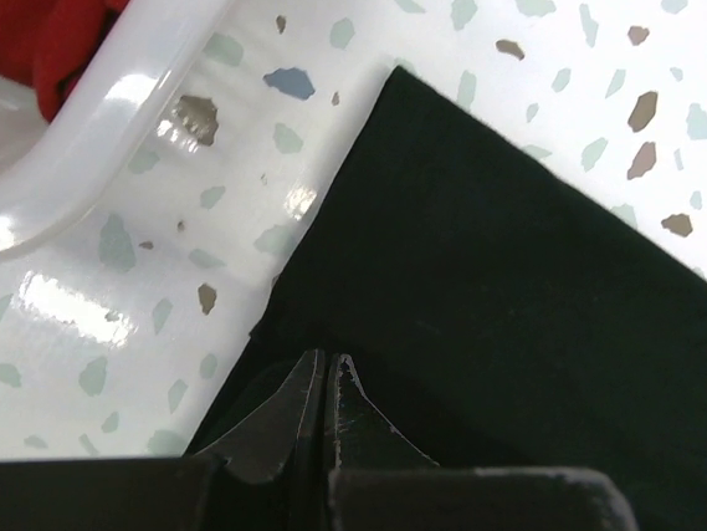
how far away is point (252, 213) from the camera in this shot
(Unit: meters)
That's 0.198 meters.

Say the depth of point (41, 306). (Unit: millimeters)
It's roughly 185 millimeters from the lens.

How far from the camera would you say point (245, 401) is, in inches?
I'd say 8.1 inches.

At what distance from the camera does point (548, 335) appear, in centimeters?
That's 23.1 centimeters.

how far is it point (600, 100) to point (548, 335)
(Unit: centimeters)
Approximately 11.2 centimeters.

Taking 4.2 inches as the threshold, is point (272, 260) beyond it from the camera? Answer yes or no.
yes

